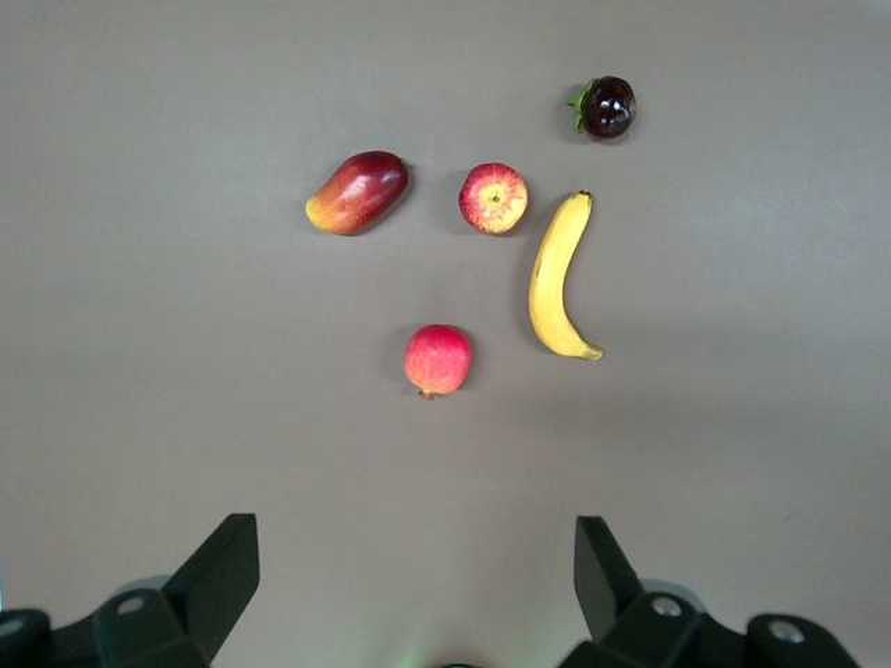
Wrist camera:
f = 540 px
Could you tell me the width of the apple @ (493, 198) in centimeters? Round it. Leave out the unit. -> 7
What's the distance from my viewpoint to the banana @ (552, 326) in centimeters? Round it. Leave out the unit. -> 61
